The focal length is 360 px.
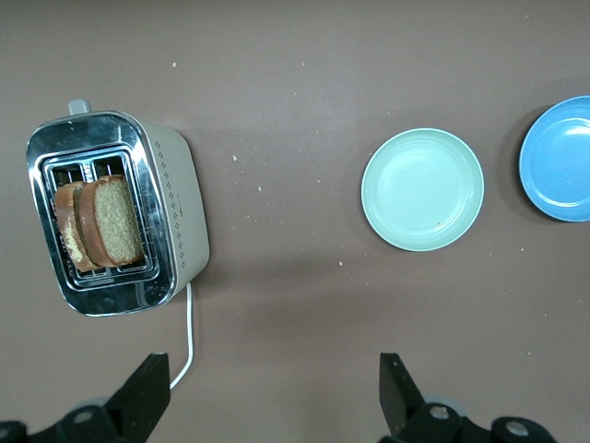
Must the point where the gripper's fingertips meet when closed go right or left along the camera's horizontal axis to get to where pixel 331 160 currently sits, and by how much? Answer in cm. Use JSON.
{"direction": "right", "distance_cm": 6.6}

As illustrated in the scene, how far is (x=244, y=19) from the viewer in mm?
566

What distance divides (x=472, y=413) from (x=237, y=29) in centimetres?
78.7

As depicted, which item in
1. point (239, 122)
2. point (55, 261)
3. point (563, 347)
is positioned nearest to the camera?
point (55, 261)

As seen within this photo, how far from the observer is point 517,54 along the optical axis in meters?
0.57

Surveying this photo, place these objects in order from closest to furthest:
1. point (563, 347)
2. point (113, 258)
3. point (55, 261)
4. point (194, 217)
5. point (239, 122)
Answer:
1. point (113, 258)
2. point (55, 261)
3. point (194, 217)
4. point (239, 122)
5. point (563, 347)

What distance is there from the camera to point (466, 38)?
1.851 feet

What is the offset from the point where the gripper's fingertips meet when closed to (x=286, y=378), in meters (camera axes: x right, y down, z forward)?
(-0.011, 0.219, 0.488)

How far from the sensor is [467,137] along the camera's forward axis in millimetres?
586

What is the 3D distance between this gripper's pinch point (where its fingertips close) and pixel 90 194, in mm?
327

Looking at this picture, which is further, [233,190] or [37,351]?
[37,351]

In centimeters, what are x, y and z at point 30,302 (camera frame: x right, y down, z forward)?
(-48.3, 13.9, 64.0)

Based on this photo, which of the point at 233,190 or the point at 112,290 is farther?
the point at 233,190

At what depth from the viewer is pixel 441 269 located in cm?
61.8

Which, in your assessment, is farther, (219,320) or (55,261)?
(219,320)

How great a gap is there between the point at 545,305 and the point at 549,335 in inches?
2.23

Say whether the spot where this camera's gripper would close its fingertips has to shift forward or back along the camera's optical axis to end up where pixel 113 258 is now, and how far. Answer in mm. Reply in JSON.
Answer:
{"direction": "forward", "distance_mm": 244}

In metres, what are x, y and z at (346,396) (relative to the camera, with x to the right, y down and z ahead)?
(0.089, 0.315, 0.655)

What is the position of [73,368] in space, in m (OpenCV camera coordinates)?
(-0.417, 0.266, 0.657)

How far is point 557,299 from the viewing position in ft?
2.04

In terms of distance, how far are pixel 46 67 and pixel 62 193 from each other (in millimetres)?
326

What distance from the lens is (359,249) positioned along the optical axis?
616mm

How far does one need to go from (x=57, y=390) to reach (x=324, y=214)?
59.7 cm

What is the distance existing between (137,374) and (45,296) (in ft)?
2.13

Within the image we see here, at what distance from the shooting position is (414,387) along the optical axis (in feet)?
0.40

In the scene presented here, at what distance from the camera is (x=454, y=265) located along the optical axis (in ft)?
2.02

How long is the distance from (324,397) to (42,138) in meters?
0.60
